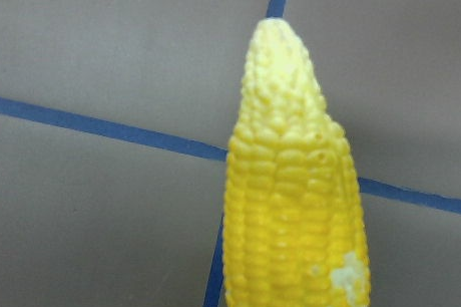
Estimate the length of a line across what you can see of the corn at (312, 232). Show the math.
True size ~ 4.1 cm
Opposite edges: (223, 238), (364, 230)
Size in pixels = sqrt((364 - 223)**2 + (238 - 230)**2) = 141 px
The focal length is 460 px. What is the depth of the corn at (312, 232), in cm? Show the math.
Depth = focal length * true size / size in pixels = 460 * 4.1 / 141 = 13.4 cm
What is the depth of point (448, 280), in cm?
33.3
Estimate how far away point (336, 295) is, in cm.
12.9
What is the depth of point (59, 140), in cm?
29.5
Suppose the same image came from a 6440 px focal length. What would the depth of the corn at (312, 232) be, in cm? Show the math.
Depth = focal length * true size / size in pixels = 6440 * 4.1 / 141 = 187.3 cm
